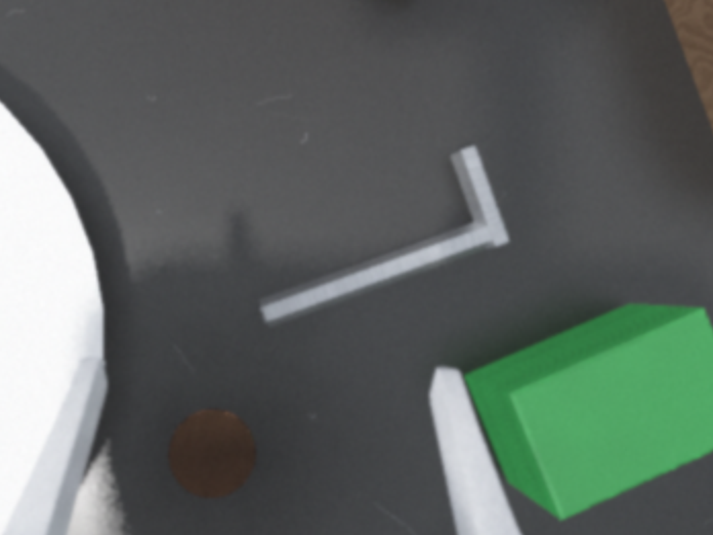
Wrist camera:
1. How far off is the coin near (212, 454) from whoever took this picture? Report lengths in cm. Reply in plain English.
Around 18.3 cm.
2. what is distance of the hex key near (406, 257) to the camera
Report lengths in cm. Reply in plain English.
Roughly 18.4 cm.
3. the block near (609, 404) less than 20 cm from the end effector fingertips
Yes.
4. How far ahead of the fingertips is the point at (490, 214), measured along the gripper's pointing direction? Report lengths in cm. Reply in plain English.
Still 8.6 cm.
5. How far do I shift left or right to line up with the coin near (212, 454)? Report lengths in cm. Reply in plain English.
Roughly 1.7 cm left for the coin near (212, 454).
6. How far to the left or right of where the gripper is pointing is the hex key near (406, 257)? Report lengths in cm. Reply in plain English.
3.6 cm right to line up with the hex key near (406, 257).
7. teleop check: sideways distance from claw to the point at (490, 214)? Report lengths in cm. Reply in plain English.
Should be 6.0 cm right.
